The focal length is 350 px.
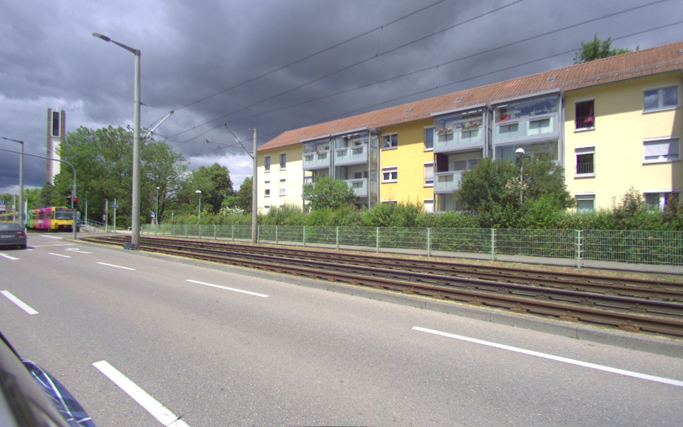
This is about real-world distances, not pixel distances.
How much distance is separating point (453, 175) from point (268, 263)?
15812 mm

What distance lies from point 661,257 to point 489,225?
528 centimetres

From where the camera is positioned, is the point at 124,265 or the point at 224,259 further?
the point at 224,259

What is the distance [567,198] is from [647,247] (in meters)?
3.12

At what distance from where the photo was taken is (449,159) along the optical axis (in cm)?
2512

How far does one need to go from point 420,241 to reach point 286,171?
2203 centimetres

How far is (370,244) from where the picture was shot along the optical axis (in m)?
18.8

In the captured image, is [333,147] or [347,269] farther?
[333,147]

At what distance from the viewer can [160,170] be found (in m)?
65.0

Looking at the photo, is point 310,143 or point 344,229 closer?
point 344,229

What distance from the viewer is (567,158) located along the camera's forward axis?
67.4 feet

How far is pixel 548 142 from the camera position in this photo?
21.2 m

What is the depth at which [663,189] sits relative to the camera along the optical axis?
58.7ft

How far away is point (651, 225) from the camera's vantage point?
11102mm

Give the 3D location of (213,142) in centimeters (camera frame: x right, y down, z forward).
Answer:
(-700, -388, 2033)

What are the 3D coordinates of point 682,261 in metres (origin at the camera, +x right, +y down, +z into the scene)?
(10.56, 1.44, 10.82)

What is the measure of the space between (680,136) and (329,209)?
1839 centimetres

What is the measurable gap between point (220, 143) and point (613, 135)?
71.6 ft

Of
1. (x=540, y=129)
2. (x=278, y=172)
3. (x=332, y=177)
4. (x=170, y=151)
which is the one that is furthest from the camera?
(x=170, y=151)

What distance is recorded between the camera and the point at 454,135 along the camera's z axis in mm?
23063

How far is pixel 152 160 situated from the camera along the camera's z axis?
6357 centimetres

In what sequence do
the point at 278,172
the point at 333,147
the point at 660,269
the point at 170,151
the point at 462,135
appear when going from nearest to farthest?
1. the point at 660,269
2. the point at 462,135
3. the point at 333,147
4. the point at 278,172
5. the point at 170,151

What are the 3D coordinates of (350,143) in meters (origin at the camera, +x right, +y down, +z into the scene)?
(1.24, -5.80, 30.95)
